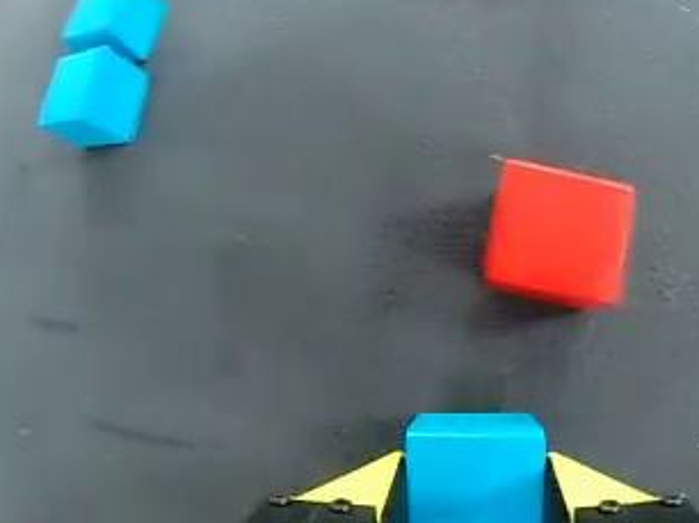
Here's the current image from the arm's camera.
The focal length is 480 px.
Prompt: Give me the difference in range between point <227, 199> and point <654, 432>, the first being farther. Report lengths in cm. Leave out the unit.
Response: 4.7

Prompt: Which is more close to camera, point <622, 510> or the blue cube at <476, 505>?
Response: point <622, 510>

Prompt: Looking at this photo, what's the depth of point <439, 62>? Report lengths in cm. Leave out the unit.
Response: 14.7

Prompt: Give me the depth of point <346, 373>. Report lengths in cm. Leave out the unit.
Response: 13.9

Prompt: Is the separation between point <236, 268> and the camera under 37 centimeters? (yes/no)
Response: yes

Prompt: how far away is point <183, 476> from the camera in this shot
Report lengths in cm. Leave out the unit.
Response: 15.0

Prompt: Could you work out the distance between the blue cube at <476, 505> and point <236, 268>? Report lengths in cm. Leave out the unit.
Response: 10.2

